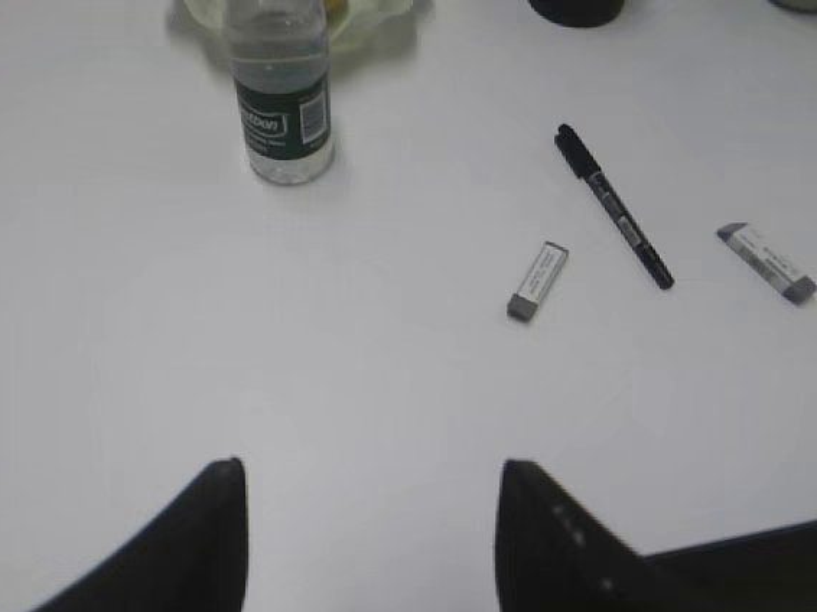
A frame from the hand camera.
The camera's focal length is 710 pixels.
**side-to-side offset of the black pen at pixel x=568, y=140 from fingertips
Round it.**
14 cm right.

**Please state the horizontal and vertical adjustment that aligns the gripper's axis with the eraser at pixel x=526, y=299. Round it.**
10 cm right, 7 cm down.

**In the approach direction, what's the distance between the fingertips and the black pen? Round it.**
40 cm.

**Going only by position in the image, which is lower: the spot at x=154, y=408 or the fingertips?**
The fingertips.

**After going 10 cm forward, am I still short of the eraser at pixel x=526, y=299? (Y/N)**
Y.

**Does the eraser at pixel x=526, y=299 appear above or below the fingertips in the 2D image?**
Above.

